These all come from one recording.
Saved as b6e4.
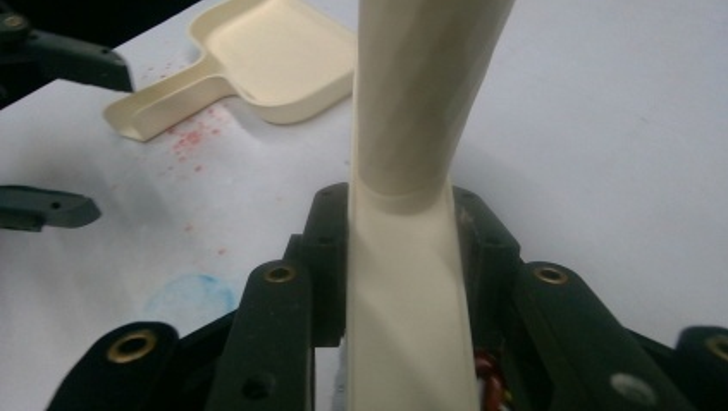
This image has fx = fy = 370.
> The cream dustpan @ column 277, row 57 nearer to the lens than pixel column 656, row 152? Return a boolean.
false
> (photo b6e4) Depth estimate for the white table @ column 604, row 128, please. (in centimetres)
19.8 cm
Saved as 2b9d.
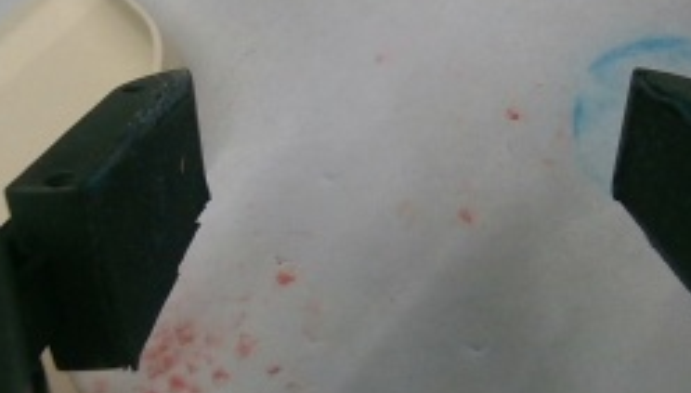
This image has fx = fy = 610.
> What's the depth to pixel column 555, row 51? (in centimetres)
15.0 cm
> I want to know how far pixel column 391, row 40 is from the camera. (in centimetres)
16.7 cm
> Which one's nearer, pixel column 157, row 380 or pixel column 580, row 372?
pixel column 580, row 372
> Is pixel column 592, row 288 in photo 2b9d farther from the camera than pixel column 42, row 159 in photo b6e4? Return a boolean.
false
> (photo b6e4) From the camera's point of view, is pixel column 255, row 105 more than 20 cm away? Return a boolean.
true
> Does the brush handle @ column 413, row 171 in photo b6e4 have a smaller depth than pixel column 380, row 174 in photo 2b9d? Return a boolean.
true
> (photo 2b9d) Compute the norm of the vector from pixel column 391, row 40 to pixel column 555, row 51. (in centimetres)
4.5 cm
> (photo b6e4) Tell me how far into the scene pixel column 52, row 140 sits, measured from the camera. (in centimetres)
28.1 cm
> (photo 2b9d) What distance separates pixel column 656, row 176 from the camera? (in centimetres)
9.3 cm
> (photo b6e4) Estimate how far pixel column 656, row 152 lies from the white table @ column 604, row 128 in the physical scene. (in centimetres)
2.6 cm
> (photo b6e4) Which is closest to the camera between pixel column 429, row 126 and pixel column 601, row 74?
pixel column 429, row 126
